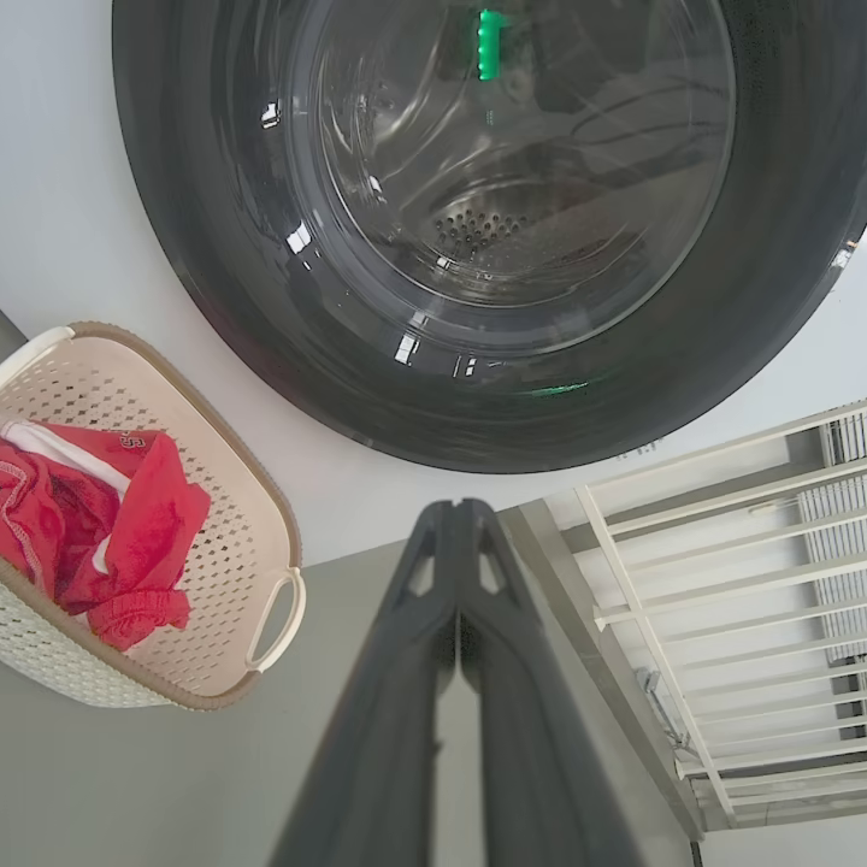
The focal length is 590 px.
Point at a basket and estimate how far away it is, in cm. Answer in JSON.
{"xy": [88, 377], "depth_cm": 48.9}
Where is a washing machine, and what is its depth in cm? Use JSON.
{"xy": [522, 242], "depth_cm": 45.9}
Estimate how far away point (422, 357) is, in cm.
48.2
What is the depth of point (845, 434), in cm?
163.3
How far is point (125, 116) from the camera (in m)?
0.36
